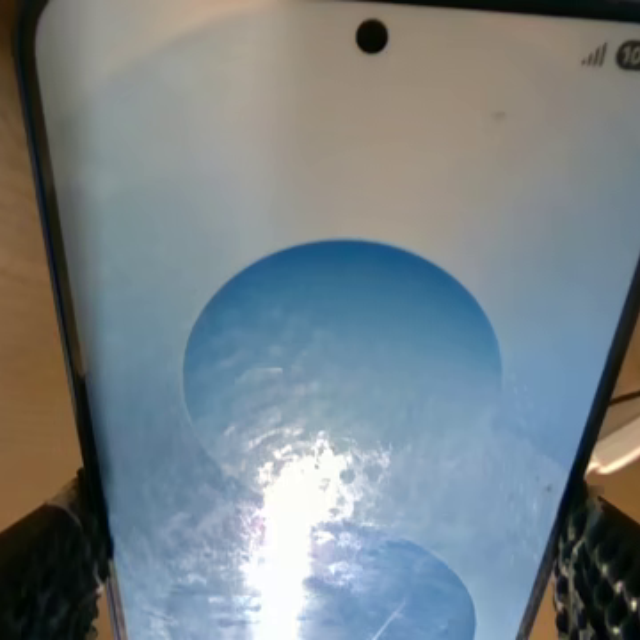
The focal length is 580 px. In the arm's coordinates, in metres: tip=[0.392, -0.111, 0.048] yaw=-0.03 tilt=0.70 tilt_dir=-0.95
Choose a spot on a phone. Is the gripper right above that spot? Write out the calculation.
Phone: at (360, 184)
Going straight down, the gripper lands at: (333, 524)
Gap right in the picture ≈ 0.014 m
Gap up in the picture ≈ 0.051 m
Picture right, in the arm's axes = (cos(yaw), sin(yaw)) = (cos(-0.03), sin(-0.03)) = (1.000, -0.030)
Picture up, in the arm's axes = (-sin(yaw), cos(yaw)) = (0.030, 1.000)
Move = gap right * picture right + gap up * picture up = 0.014 * (1.000, -0.030) + 0.051 * (0.030, 1.000) = (0.016, 0.051) m
New position = tip + move = (0.392, -0.111) + (0.016, 0.051) = (0.408, -0.060) m
Length of the move = sqrt(0.016^2 + 0.051^2) = 0.053 m
Lined up (within 0.02 m)? 0.053 >= 0.02, so no
